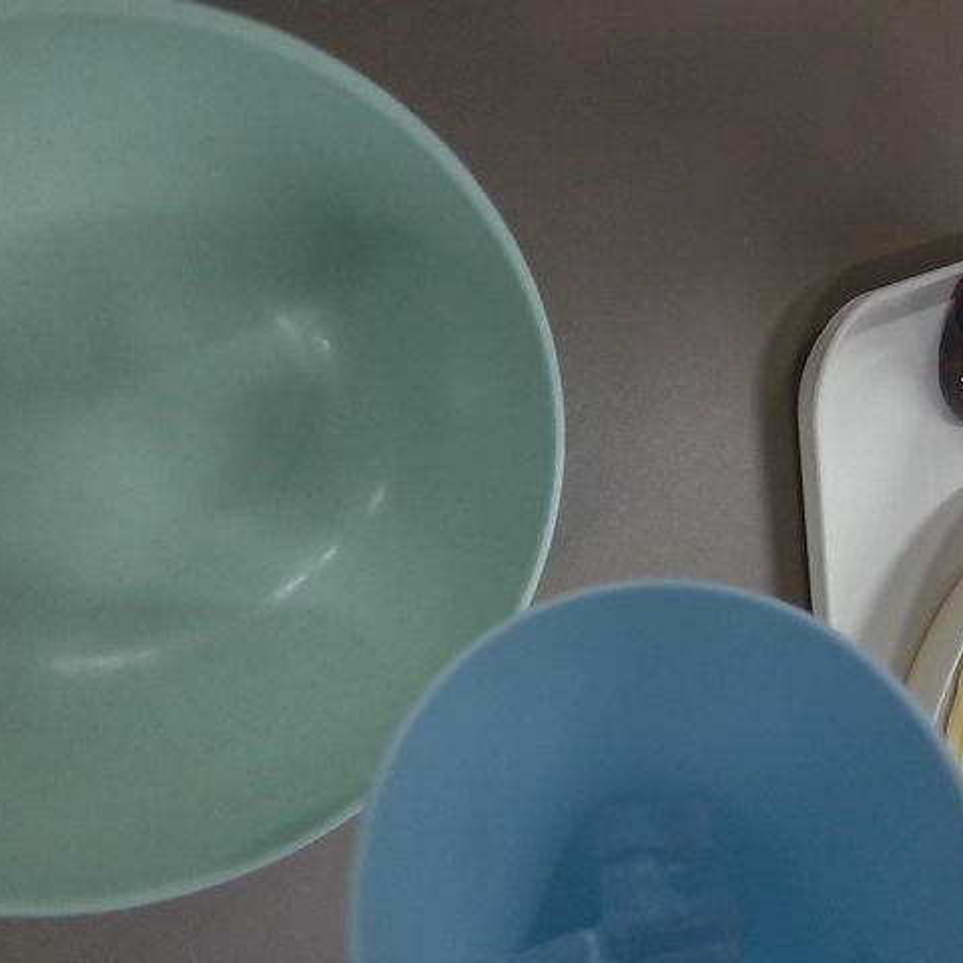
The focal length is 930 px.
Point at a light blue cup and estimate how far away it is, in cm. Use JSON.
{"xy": [713, 693], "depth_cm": 15.3}
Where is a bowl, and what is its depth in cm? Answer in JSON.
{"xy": [263, 420], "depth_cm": 19.3}
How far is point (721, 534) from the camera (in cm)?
28.9
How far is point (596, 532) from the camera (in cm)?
25.9
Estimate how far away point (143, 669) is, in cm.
18.3
